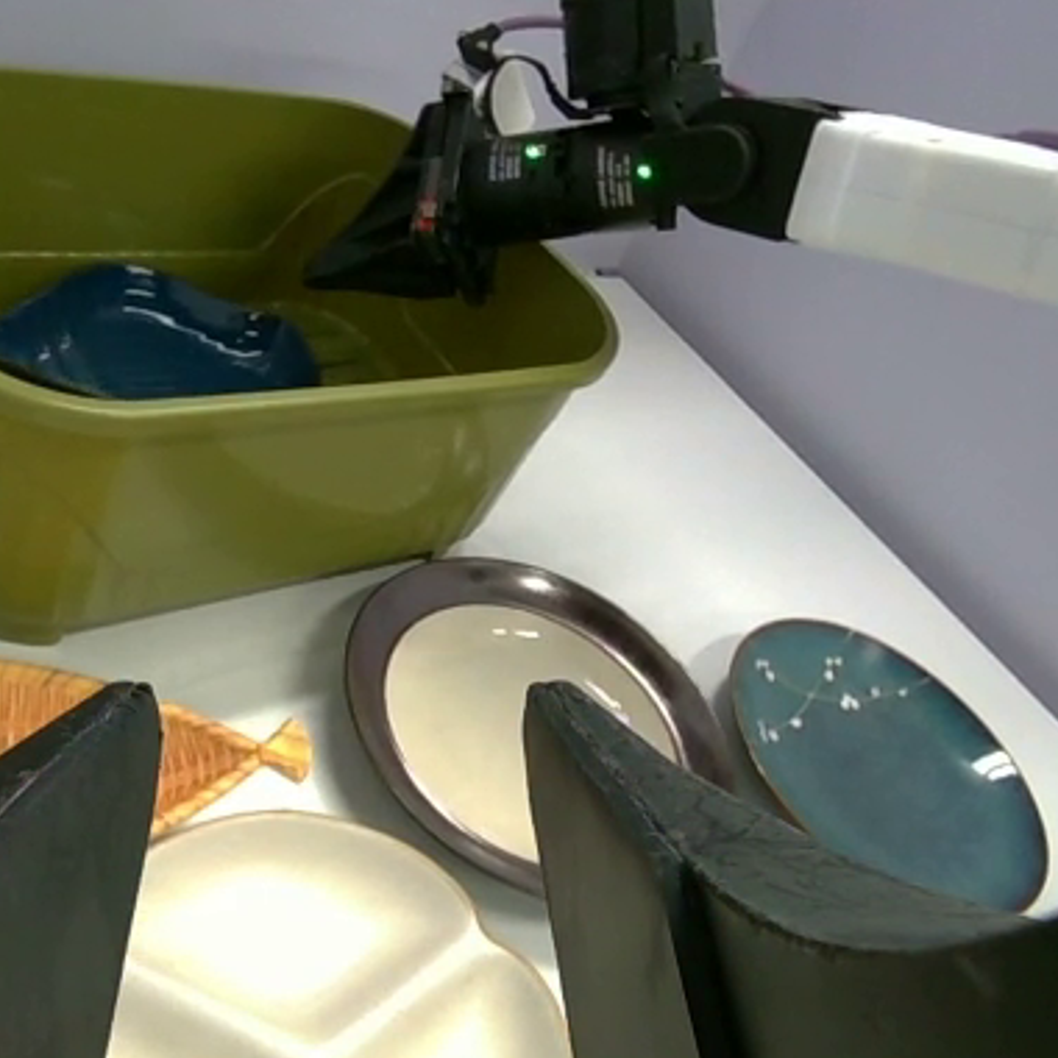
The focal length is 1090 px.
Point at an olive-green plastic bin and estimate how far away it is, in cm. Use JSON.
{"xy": [57, 510], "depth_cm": 44.6}
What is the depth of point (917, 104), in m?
0.82
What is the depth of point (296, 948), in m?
0.44
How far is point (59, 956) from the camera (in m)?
0.11
